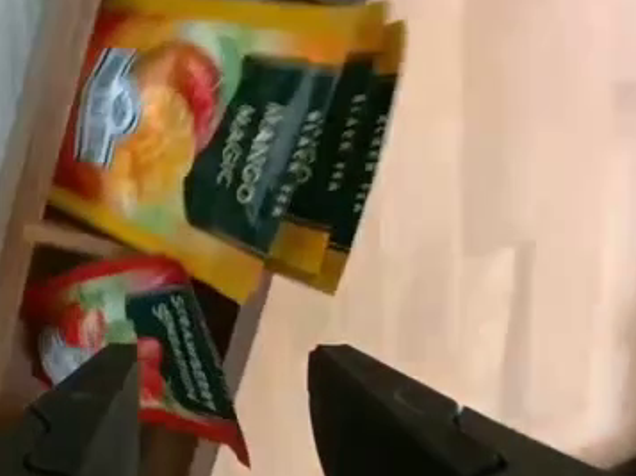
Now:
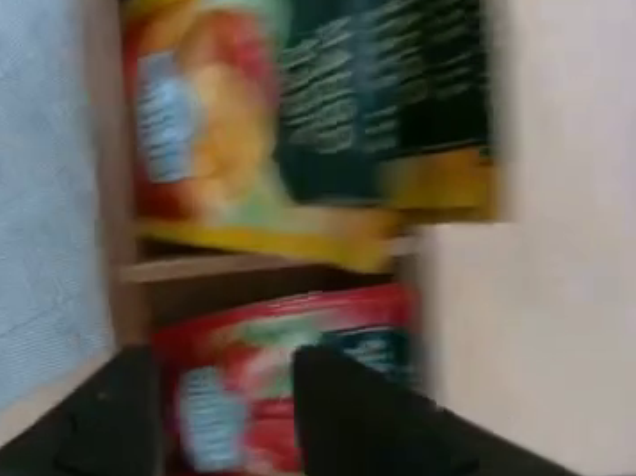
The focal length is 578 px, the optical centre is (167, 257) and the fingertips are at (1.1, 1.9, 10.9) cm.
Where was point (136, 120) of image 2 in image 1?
[82, 99]
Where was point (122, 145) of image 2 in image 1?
[63, 115]
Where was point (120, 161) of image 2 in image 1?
[58, 129]
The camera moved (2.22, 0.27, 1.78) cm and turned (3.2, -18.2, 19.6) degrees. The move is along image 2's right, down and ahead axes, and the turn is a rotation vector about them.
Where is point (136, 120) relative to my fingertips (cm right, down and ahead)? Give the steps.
Same point in image 1: (82, 99)
Lens distortion: small
Corrected for the turn = (82, 99) rotated by (-3.2, 18.2, -19.6) degrees = (222, 140)
Parallax in x = 222 - 136 = 86 px
Pixels from centre = 222 - 167 = 55 px
Depth = (focal length * move right - pixels from centre * move ahead) / parallax = (578 * 2.22 - 55 * 1.78) / 86 = (1283.16 - 97.9) / 86 = 1185.26 / 86 = 13.8 cm
Right of the camera = (x - centre x) * depth / focal length = (136 - 167) * 13.8 / 578 = -0.7 cm
Down from the camera = (y - centre y) * depth / focal length = (120 - 257) * 13.8 / 578 = -3.3 cm
Offset = (right, down, depth) - fingertips = (-0.7, -3.3, 13.8) - (1.1, 1.9, 10.9) = (-1.8, -5.2, 2.9) cm
Between the fingers? no
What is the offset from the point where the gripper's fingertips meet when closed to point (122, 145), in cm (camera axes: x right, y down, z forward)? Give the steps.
Same point in image 1: (63, 115)
Lens distortion: small
Corrected for the turn = (63, 115) rotated by (-3.2, 18.2, -19.6) degrees = (210, 162)
Parallax in x = 210 - 122 = 88 px
Pixels from centre = 210 - 167 = 43 px
Depth = (focal length * move right - pixels from centre * move ahead) / parallax = (578 * 2.22 - 43 * 1.78) / 88 = (1283.16 - 76.54) / 88 = 1206.62 / 88 = 13.7 cm
Right of the camera = (x - centre x) * depth / focal length = (122 - 167) * 13.7 / 578 = -1.1 cm
Down from the camera = (y - centre y) * depth / focal length = (145 - 257) * 13.7 / 578 = -2.7 cm
Offset = (right, down, depth) - fingertips = (-1.1, -2.7, 13.7) - (1.1, 1.9, 10.9) = (-2.2, -4.6, 2.8) cm
Between the fingers? no
